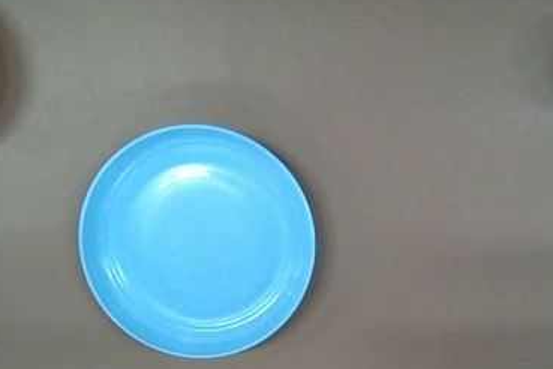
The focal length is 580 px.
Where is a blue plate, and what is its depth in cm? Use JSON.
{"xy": [198, 243], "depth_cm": 50.5}
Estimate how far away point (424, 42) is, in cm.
48.3
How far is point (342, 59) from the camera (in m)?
0.48
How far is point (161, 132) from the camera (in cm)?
47.6
